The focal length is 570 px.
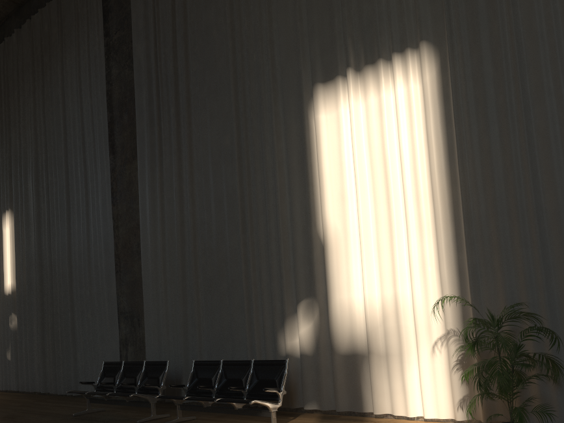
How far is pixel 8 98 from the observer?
14.6 m

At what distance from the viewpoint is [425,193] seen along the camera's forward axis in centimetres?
669

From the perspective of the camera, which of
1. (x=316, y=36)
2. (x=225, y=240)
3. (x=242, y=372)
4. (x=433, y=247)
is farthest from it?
(x=225, y=240)

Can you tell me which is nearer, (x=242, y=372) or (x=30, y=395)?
(x=242, y=372)

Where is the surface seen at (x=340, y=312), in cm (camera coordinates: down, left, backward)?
(130, -75, -730)

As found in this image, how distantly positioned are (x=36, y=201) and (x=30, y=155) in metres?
1.20

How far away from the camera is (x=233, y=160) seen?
897 centimetres

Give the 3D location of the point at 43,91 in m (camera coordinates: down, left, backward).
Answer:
(-2.64, 5.32, -13.32)

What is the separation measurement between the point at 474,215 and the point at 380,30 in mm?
2670

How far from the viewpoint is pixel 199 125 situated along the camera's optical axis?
9.57 m

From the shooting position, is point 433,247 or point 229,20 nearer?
point 433,247

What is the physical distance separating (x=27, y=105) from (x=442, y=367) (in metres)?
11.6

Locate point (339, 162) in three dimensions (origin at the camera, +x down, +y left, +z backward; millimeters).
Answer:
(-628, -753, -7574)

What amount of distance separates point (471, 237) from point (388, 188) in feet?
4.05

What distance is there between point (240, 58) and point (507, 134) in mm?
4430

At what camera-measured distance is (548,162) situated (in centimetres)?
577

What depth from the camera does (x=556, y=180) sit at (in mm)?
5698

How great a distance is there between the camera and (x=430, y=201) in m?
6.66

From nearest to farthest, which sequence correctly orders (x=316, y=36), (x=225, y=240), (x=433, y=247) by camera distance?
1. (x=433, y=247)
2. (x=316, y=36)
3. (x=225, y=240)

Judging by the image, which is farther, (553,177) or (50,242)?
(50,242)

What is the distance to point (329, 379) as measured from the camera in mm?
7356

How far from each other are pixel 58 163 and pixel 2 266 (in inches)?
140

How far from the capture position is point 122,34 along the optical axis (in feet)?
38.1
